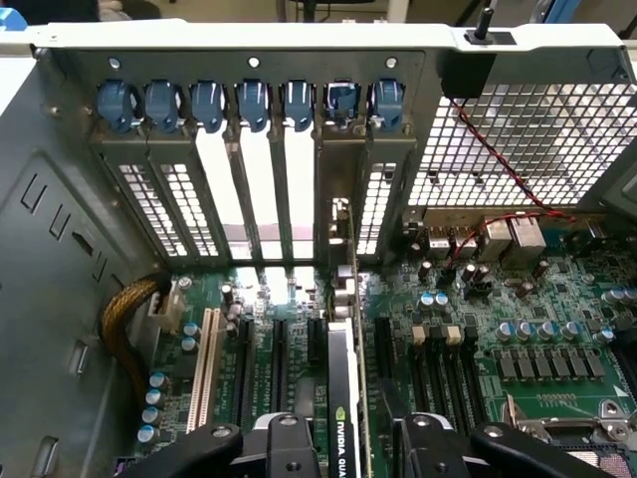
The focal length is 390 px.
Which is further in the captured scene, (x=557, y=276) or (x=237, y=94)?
(x=557, y=276)

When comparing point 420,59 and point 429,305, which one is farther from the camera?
point 429,305

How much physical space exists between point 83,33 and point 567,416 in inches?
11.59

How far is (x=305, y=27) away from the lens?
15.3 cm

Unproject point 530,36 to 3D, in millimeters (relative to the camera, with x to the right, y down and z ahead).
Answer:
(84, -82, 153)

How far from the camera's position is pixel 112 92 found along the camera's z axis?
0.166 metres

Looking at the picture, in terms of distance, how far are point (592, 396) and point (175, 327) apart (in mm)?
245

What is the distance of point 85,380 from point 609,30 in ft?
0.871

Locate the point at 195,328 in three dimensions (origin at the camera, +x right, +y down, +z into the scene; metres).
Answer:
(-0.073, 0.050, 0.233)

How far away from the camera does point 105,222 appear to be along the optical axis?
0.193 m

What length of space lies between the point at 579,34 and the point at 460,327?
0.532 ft

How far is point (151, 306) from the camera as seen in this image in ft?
0.728

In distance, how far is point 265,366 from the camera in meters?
0.228

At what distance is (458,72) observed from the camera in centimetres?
15.9

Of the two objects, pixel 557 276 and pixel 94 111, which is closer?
pixel 94 111

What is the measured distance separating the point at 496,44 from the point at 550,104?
0.053 metres

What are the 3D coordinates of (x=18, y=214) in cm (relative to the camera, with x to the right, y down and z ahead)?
(-10.5, -1.0, 13.6)

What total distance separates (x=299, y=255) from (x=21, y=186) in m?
0.157

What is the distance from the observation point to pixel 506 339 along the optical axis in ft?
0.775

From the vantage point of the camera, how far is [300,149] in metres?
0.185

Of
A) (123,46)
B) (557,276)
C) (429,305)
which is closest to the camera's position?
(123,46)

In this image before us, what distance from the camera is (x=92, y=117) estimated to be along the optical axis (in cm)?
17.7

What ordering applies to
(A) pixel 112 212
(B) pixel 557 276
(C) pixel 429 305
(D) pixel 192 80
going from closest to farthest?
1. (D) pixel 192 80
2. (A) pixel 112 212
3. (C) pixel 429 305
4. (B) pixel 557 276
